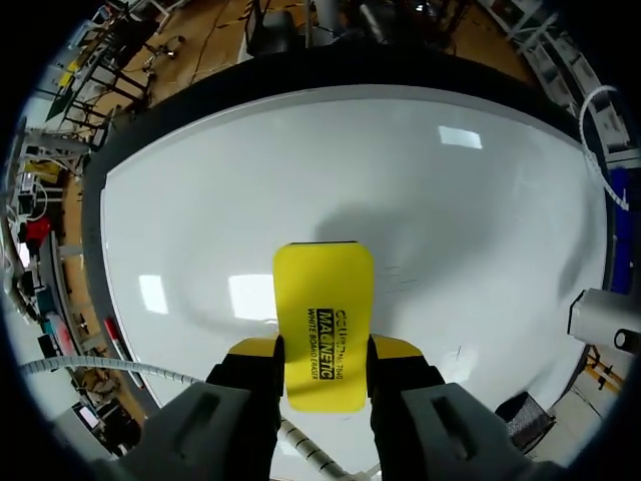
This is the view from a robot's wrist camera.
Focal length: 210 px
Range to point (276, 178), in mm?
151
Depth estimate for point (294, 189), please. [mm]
151
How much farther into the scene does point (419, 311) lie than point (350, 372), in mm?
60
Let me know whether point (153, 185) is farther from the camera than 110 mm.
yes
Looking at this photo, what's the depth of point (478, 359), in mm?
151
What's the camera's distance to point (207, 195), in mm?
158
